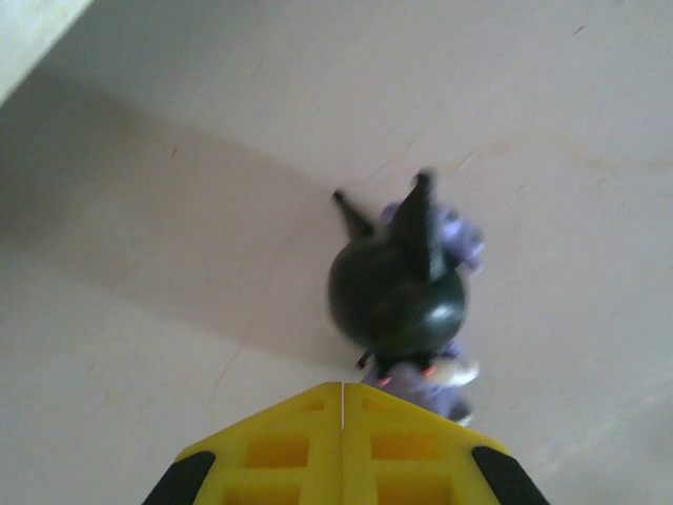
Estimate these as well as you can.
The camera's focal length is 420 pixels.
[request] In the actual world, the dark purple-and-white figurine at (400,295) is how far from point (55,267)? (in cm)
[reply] 12 cm
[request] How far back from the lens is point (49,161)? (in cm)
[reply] 14 cm
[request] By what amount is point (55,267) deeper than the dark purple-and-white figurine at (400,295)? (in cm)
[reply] 5 cm
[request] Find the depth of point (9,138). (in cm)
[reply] 15 cm
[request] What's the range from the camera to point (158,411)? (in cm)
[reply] 14 cm
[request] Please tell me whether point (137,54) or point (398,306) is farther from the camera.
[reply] point (137,54)
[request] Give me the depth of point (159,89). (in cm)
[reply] 14 cm
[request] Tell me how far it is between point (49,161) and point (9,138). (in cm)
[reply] 2 cm
